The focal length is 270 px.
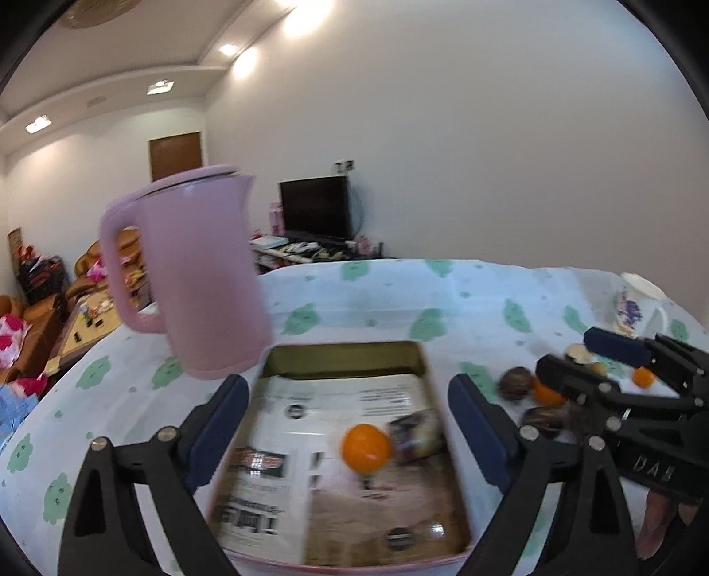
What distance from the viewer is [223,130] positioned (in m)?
2.764

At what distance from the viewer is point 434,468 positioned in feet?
0.564

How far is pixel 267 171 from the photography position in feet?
7.775

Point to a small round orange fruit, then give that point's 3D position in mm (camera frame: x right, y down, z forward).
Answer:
(366, 447), at (13, 98, 165)

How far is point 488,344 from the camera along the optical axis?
311mm

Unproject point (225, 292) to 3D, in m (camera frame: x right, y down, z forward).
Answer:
(-0.130, -0.012, 0.268)

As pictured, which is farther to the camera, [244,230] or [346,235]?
[346,235]

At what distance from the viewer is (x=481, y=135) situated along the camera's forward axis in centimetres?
104.3

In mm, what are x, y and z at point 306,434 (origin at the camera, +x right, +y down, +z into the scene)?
(-35, 112, 212)

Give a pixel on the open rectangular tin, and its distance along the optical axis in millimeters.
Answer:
(345,354), 264 millimeters

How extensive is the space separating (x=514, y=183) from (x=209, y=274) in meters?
1.350

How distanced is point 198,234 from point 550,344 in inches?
17.63

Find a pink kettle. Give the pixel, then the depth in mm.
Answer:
(195, 274), 244 mm

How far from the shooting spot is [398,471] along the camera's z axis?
0.573ft

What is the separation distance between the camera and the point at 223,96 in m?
2.546

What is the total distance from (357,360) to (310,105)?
7.181ft

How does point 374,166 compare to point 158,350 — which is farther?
point 374,166

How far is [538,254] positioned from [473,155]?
1.964 ft

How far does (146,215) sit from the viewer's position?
8.18 inches

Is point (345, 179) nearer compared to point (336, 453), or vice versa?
point (336, 453)
